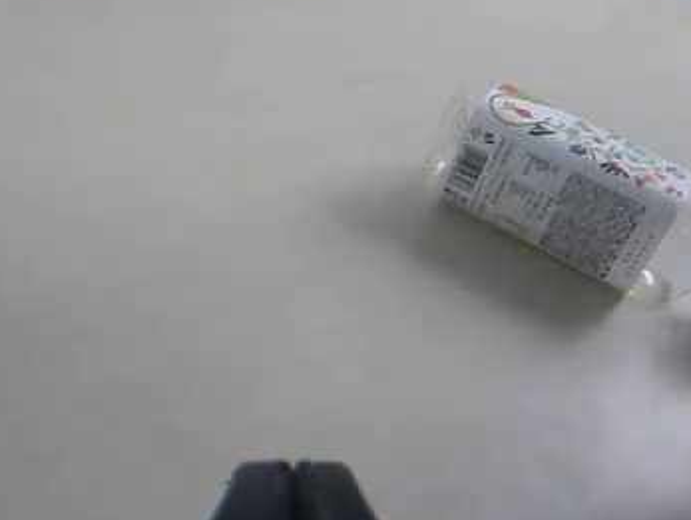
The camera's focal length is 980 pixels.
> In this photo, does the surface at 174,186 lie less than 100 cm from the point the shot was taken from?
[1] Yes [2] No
1
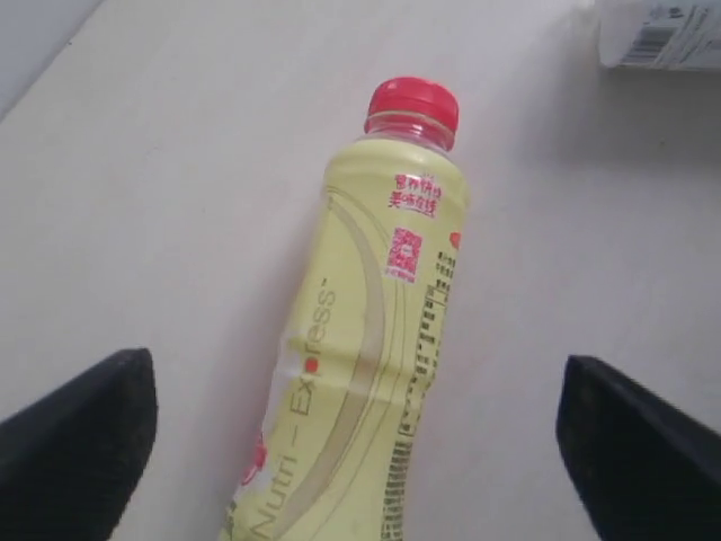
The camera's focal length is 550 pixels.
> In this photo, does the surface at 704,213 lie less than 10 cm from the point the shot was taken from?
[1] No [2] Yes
1
